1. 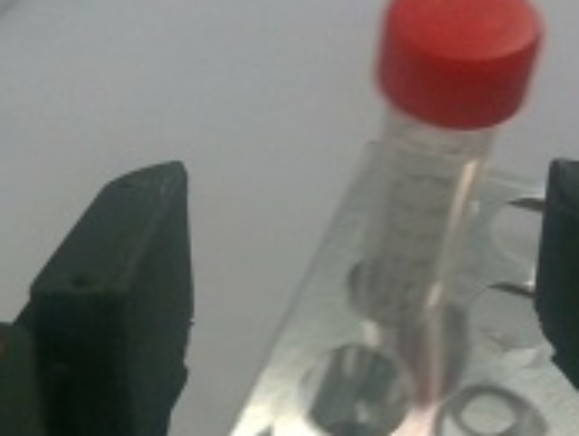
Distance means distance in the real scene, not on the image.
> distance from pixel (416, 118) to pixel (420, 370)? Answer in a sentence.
The real-world distance between pixel (416, 118) and pixel (420, 370) is approximately 5.0 centimetres.
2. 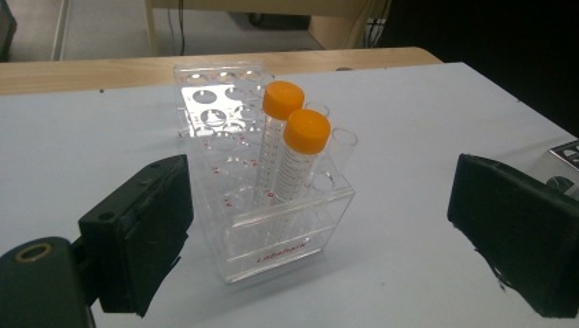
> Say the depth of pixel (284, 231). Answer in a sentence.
The distance between the camera and pixel (284, 231) comes out to 18.0 centimetres.
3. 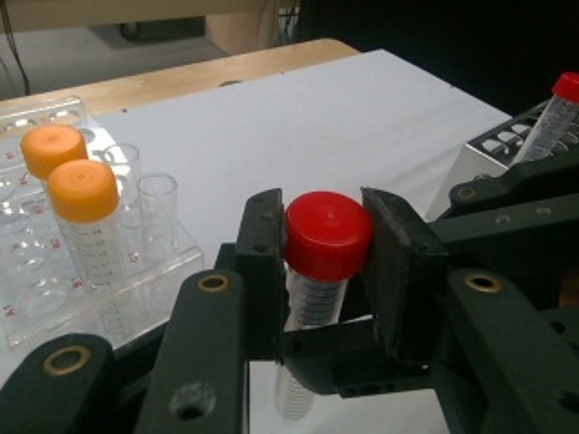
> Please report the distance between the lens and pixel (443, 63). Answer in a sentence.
Pixel (443, 63) has a depth from the camera of 107.6 centimetres.
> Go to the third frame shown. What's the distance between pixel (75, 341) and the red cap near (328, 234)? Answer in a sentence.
As the crow flies, pixel (75, 341) to the red cap near (328, 234) is 5.6 centimetres.
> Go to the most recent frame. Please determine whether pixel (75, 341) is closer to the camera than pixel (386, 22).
Yes.
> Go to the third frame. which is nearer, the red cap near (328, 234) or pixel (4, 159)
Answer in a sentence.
Between the red cap near (328, 234) and pixel (4, 159), the lens is nearest to the red cap near (328, 234).
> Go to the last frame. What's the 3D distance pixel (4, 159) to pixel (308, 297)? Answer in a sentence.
Going straight from pixel (4, 159) to pixel (308, 297) covers 19.0 centimetres.
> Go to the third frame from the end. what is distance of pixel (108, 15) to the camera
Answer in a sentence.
The camera depth at pixel (108, 15) is 33.3 centimetres.
